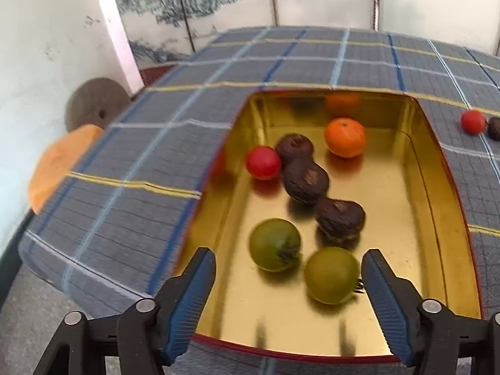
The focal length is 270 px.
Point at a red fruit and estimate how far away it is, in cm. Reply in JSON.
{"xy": [262, 162], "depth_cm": 23.0}
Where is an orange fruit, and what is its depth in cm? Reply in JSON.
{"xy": [345, 136], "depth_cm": 23.9}
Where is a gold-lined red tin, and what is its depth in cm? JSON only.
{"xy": [455, 200], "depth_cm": 15.7}
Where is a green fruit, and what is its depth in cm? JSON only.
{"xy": [331, 274], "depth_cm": 15.1}
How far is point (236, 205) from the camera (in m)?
0.230
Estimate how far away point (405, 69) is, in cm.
40.2
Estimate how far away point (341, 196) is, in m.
0.229
